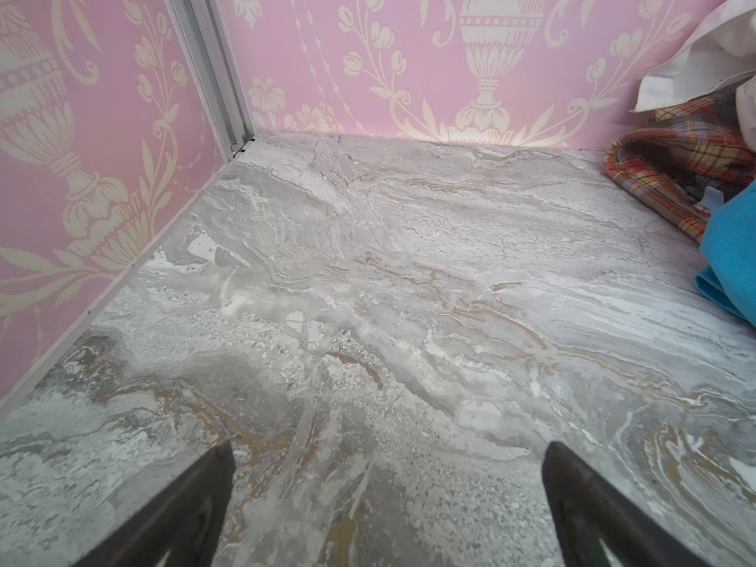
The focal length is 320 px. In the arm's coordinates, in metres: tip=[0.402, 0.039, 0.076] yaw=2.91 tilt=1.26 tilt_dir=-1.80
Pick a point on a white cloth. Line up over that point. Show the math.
White cloth: at (755, 26)
Going straight down, the gripper lands at: (384, 515)
Gap right in the picture ≈ 0.303 m
Gap up in the picture ≈ 0.287 m
Picture right, in the arm's axes = (cos(yaw), sin(yaw)) = (cos(2.91), sin(2.91)) = (-0.973, 0.230)
Picture up, in the arm's axes = (-sin(yaw), cos(yaw)) = (-0.230, -0.973)
Move = gap right · picture right + gap up · picture up = 0.303 · (-0.973, 0.230) + 0.287 · (-0.230, -0.973) = (-0.361, -0.210) m
Goal = tip + move = (0.402, 0.039) + (-0.361, -0.210) = (0.041, -0.171) m
Length of the move = √((-0.361)² + (-0.210)²) = 0.418 m
Lined up already (within 0.02 m)? 0.418 ≥ 0.02, so no
